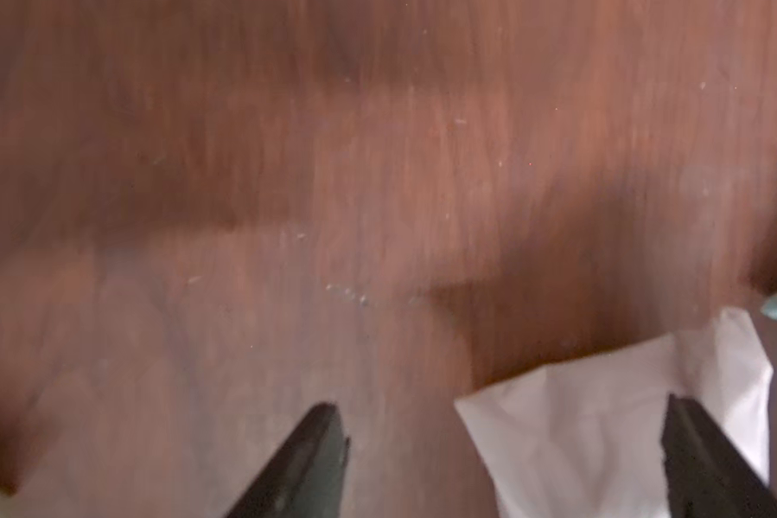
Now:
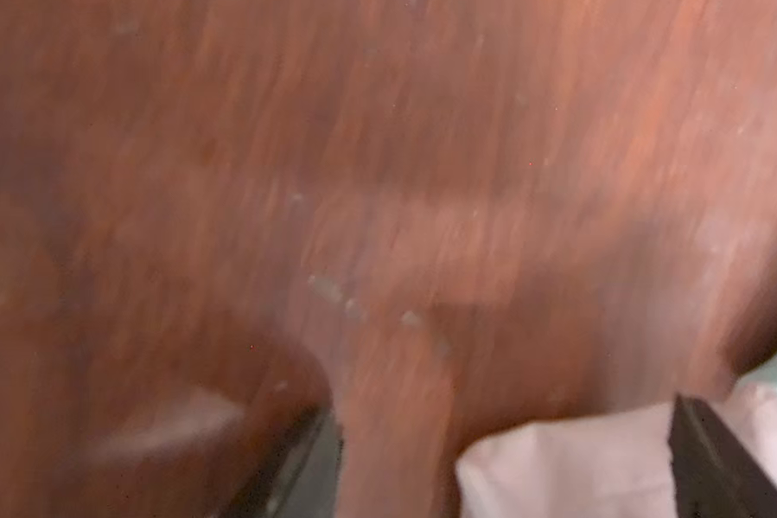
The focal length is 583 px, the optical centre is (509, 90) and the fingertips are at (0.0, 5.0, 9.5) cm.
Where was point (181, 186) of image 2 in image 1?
[220, 246]
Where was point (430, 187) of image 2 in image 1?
[402, 205]
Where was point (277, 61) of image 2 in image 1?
[261, 151]
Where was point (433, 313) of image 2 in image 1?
[433, 294]
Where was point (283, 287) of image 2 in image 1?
[309, 296]
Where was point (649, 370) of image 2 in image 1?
[662, 306]
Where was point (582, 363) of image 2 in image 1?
[586, 312]
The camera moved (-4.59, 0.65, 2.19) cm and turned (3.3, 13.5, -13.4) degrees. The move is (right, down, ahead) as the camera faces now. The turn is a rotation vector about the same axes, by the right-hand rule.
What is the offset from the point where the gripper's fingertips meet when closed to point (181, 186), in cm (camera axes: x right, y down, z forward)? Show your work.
Same point in image 1: (220, 246)
Lens distortion: small
Without the rotation = (220, 246) rotated by (-3.3, -13.5, 13.4) degrees = (-25, 210)
Shift in x = -25 - 181 = -206 px
Pixels from centre = -25 - 509 = -534 px
Depth = (focal length * move right - pixels from centre * move ahead) / shift = (583 * (-4.59) - (-534) * 2.19) / (-206) = (-2675.97 - (-1169.46)) / (-206) = -1506.51 / (-206) = 7.3 cm
Right of the camera = (x - centre x) * depth / focal length = (181 - 509) * 7.3 / 583 = -4.1 cm
Down from the camera = (y - centre y) * depth / focal length = (186 - 90) * 7.3 / 583 = 1.2 cm
Offset = (right, down, depth) - fingertips = (-4.1, 1.2, 7.3) - (0.0, 5.0, 9.5) = (-4.1, -3.8, -2.2) cm
Between the fingers? no
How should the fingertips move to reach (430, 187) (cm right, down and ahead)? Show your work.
Same point in image 1: (402, 205)
Lens distortion: small
Without the rotation = (402, 205) rotated by (-3.3, -13.5, 13.4) degrees = (218, 203)
Shift in x = 218 - 430 = -212 px
Pixels from centre = 218 - 509 = -291 px
Depth = (focal length * move right - pixels from centre * move ahead) / shift = (583 * (-4.59) - (-291) * 2.19) / (-212) = (-2675.97 - (-637.29)) / (-212) = -2038.68 / (-212) = 9.6 cm
Right of the camera = (x - centre x) * depth / focal length = (430 - 509) * 9.6 / 583 = -1.3 cm
Down from the camera = (y - centre y) * depth / focal length = (187 - 90) * 9.6 / 583 = 1.6 cm
Offset = (right, down, depth) - fingertips = (-1.3, 1.6, 9.6) - (0.0, 5.0, 9.5) = (-1.3, -3.4, 0.1) cm
Between the fingers? no
